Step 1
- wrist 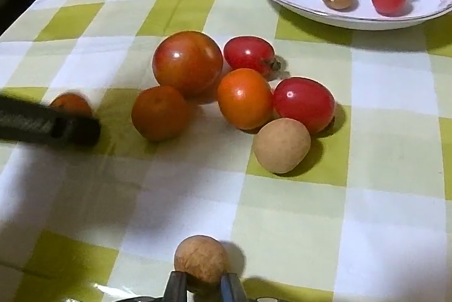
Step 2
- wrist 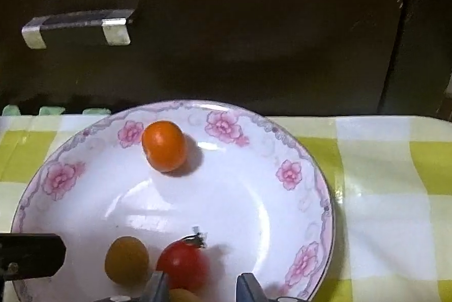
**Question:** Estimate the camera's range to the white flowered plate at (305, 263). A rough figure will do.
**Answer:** 183 mm or so.

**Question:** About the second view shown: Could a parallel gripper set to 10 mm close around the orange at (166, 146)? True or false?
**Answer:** False

